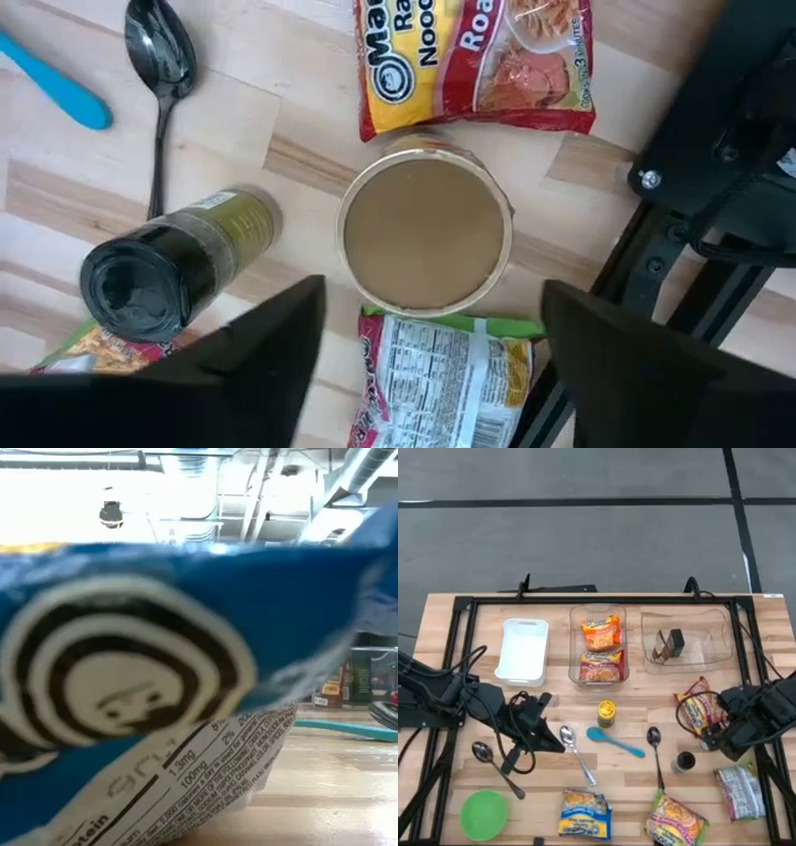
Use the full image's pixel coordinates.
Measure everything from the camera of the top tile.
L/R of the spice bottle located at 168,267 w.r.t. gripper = left
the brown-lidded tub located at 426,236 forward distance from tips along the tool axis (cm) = 3.0
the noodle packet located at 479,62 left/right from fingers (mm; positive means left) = -25
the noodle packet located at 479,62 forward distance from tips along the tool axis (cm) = 9.8
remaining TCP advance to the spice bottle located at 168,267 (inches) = 1.5
